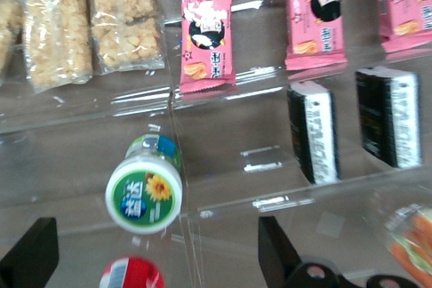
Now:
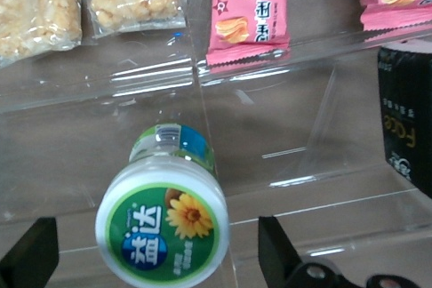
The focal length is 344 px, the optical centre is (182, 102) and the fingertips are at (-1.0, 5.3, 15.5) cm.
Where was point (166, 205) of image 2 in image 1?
[145, 181]
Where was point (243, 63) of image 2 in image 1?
[203, 92]
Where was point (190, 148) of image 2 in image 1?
[164, 151]
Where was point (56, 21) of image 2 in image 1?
[76, 64]
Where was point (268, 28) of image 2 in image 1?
[220, 69]
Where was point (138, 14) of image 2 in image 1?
[131, 59]
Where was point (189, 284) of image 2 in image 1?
[159, 227]
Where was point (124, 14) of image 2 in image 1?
[122, 59]
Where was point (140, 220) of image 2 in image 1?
[130, 190]
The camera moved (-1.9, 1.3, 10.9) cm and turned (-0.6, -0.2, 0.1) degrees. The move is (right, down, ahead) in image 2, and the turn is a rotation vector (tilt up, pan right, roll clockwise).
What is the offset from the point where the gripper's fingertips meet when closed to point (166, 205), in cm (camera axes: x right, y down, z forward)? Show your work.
In image 1: (145, 181)
Lens distortion: small
With the camera's turn undone = (145, 181) rotated by (0.6, 0.2, -0.1) degrees = (146, 177)
Shift in y = 177 − 205 = -28 px
Pixels from centre = 177 − 102 = 75 px
Depth = (focal length × move down − pixels from centre × move ahead) ÷ shift = (344 × 1.3 − 75 × 10.9) ÷ (-28) = (447.2 − 817.5) ÷ (-28) = -370.3 ÷ (-28) = 13.2 cm
Right of the camera = (x − centre x) × depth ÷ focal length = (166 − 182) × 13.2 ÷ 344 = -0.6 cm
Down from the camera = (y − centre y) × depth ÷ focal length = (205 − 102) × 13.2 ÷ 344 = 4.0 cm
Offset = (right, down, depth) − fingertips = (-0.6, 4.0, 13.2) − (-1.0, 5.3, 15.5) = (0.4, -1.3, -2.3) cm
Between the fingers? maybe
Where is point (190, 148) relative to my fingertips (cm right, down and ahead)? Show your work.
In image 1: (164, 151)
Lens distortion: small
With the camera's turn undone = (164, 151) rotated by (0.6, 0.2, -0.1) degrees = (165, 147)
Shift in x = 165 − 190 = -25 px
Pixels from centre = 165 − 182 = -17 px
Depth = (focal length × move right − pixels from centre × move ahead) ÷ shift = (344 × (-1.9) − (-17) × 10.9) ÷ (-25) = (-653.6 − (-185.3)) ÷ (-25) = -468.3 ÷ (-25) = 18.7 cm
Right of the camera = (x − centre x) × depth ÷ focal length = (190 − 182) × 18.7 ÷ 344 = 0.4 cm
Down from the camera = (y − centre y) × depth ÷ focal length = (148 − 102) × 18.7 ÷ 344 = 2.5 cm
Offset = (right, down, depth) − fingertips = (0.4, 2.5, 18.7) − (-1.0, 5.3, 15.5) = (1.4, -2.8, 3.2) cm
Between the fingers? no
